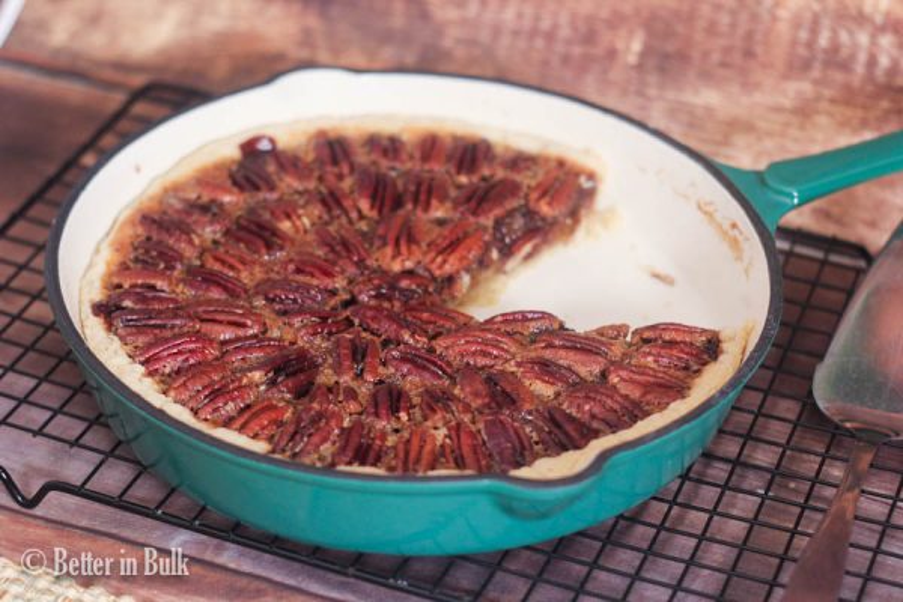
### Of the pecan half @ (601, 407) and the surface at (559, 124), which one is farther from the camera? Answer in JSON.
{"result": "surface at (559, 124)"}

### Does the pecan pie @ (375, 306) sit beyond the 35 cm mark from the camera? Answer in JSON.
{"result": true}

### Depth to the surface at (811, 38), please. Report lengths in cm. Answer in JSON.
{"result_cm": 80.8}

